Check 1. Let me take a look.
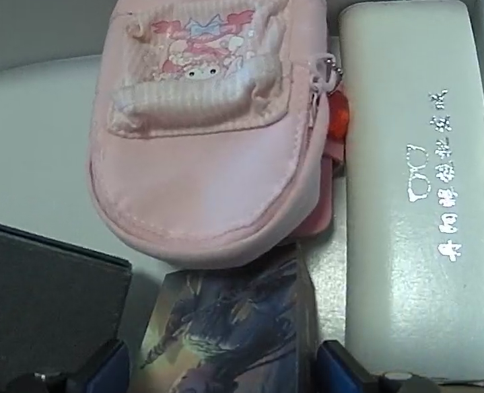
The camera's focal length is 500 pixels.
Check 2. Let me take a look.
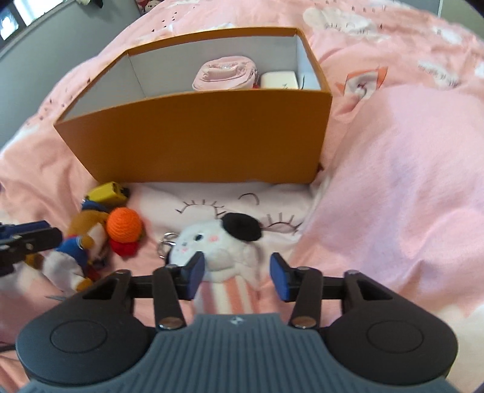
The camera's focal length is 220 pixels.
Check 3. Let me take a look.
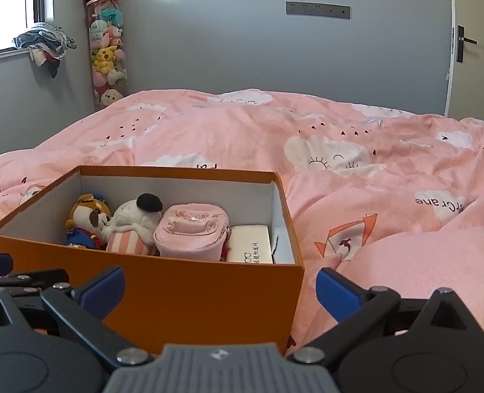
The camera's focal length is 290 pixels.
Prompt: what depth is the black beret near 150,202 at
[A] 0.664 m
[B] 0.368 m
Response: [B]

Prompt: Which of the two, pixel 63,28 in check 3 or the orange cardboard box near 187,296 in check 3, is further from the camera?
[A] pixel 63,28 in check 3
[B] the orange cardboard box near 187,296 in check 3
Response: [A]

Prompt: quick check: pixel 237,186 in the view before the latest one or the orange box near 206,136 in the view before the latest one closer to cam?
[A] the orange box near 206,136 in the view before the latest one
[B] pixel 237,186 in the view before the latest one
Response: [A]

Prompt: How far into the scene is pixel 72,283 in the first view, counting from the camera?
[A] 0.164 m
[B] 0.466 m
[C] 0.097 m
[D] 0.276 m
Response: [A]

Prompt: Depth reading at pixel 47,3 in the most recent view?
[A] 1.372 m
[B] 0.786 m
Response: [A]

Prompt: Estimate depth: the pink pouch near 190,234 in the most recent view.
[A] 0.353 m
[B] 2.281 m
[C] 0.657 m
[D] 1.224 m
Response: [A]

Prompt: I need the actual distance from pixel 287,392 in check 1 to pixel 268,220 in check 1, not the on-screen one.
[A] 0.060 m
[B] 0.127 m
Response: [A]

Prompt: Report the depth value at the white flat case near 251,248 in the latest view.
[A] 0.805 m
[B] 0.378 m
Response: [B]

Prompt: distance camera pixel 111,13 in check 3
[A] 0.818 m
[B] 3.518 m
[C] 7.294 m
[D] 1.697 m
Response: [D]

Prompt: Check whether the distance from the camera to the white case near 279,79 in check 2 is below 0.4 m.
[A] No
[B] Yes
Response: [B]

